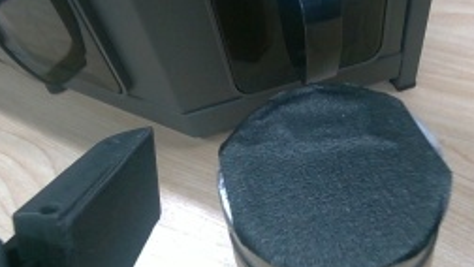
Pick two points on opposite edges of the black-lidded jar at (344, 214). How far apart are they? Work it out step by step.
True size ≈ 5.9 cm
Endpoints: (226, 214), (442, 214)
Apparent size = 442 - 226 = 216 px
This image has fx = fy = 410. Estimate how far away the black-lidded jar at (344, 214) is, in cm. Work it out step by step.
Depth = focal length · true size / apparent size = 410 · 5.9 / 216 = 11.2 cm
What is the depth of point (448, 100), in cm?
28.5
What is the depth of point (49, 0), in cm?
20.3
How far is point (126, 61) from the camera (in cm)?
23.0
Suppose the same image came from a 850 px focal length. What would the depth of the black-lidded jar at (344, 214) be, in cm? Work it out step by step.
Depth = focal length · true size / apparent size = 850 · 5.9 / 216 = 23.2 cm
